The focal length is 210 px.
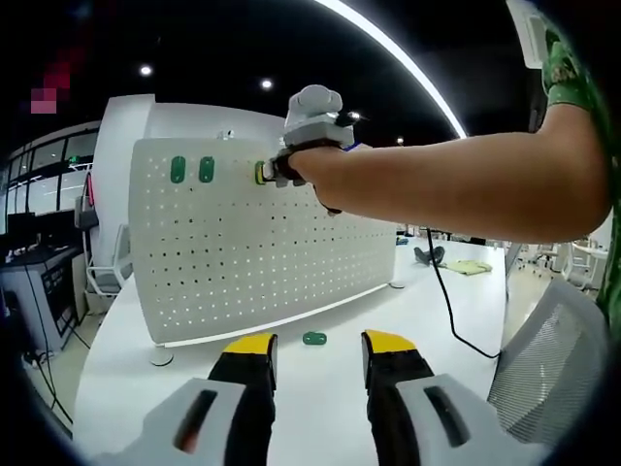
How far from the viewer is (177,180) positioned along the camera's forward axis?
269mm

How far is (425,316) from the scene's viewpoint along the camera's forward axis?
426 millimetres

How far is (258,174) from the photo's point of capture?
0.357 m

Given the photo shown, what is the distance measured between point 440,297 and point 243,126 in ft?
10.063

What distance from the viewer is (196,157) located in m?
0.282

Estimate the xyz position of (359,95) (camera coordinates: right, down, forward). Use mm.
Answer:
(723, -2364, 2767)

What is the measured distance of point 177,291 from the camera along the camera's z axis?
286 mm

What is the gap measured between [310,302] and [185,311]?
0.920 feet

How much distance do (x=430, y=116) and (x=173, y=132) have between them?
14.197 ft

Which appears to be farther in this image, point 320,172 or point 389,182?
point 320,172

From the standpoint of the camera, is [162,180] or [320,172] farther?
[162,180]

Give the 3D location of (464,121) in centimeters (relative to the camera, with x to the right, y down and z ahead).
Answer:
(295.2, -230.6, 278.9)

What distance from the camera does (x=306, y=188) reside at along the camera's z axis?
42.6 cm

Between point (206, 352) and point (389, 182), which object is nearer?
point (389, 182)

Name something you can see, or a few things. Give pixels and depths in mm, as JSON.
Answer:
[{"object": "spare green hook", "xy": [313, 339], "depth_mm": 348}, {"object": "white table", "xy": [320, 398], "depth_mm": 216}]

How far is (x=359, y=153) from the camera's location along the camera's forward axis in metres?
0.182

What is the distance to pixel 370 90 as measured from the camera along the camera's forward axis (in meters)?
2.592

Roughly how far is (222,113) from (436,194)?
10.293ft
